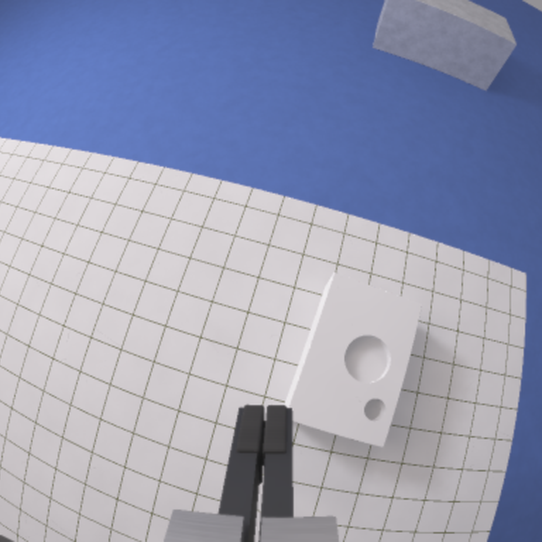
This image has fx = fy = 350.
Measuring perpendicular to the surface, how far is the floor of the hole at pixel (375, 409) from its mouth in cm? 1.5
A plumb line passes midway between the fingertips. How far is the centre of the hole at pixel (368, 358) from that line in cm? 10.8
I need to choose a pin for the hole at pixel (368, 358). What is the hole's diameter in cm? 4.6
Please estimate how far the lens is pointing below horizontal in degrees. 70
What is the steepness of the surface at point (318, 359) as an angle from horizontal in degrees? 0
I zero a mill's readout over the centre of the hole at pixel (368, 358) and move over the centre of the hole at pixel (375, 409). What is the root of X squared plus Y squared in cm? 4.9
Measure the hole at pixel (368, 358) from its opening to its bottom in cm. 0.9
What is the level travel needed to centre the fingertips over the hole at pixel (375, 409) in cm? 10.5
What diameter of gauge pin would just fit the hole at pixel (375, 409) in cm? 2.2
